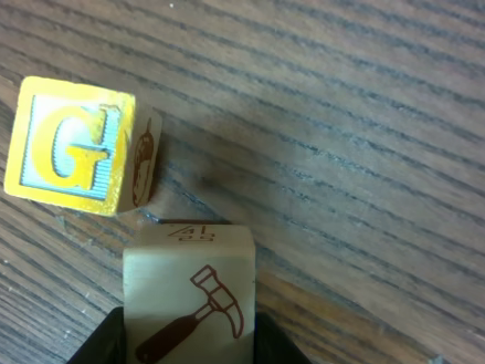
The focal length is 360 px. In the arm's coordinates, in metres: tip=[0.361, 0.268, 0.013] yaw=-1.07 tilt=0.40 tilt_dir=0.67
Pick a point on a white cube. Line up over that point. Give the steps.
White cube: pixel (188, 260)
Going straight down, the gripper lands at: (200, 329)
Error right in the picture ≈ -0.001 m
Error up in the picture ≈ 0.021 m
Picture right, in the arm's axes = (cos(yaw), sin(yaw)) = (cos(-1.07), sin(-1.07)) = (0.480, -0.877)
Picture up, in the arm's axes = (-sin(yaw), cos(yaw)) = (0.877, 0.480)
Move = error right × picture right + error up × picture up = -0.001 × (0.480, -0.877) + 0.021 × (0.877, 0.480) = (0.018, 0.011) m
Target = tip + move = (0.361, 0.268) + (0.018, 0.011) = (0.379, 0.279) m
Length of the move = √(0.018² + 0.011²) = 0.021 m
Lined up before moving (within 0.02 m)? 0.021 ≥ 0.02, so no
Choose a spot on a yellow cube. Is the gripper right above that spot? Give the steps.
Yellow cube: pixel (85, 138)
Going straight down, the gripper lands at: (200, 329)
Error right in the picture ≈ -0.027 m
Error up in the picture ≈ 0.049 m
Picture right, in the arm's axes = (cos(yaw), sin(yaw)) = (cos(-1.07), sin(-1.07)) = (0.480, -0.877)
Picture up, in the arm's axes = (-sin(yaw), cos(yaw)) = (0.877, 0.480)
Move = error right × picture right + error up × picture up = -0.027 × (0.480, -0.877) + 0.049 × (0.877, 0.480) = (0.030, 0.047) m
Target = tip + move = (0.361, 0.268) + (0.030, 0.047) = (0.391, 0.315) m
Length of the move = √(0.030² + 0.047²) = 0.056 m
Lined up (within 0.02 m)? 0.056 ≥ 0.02, so no
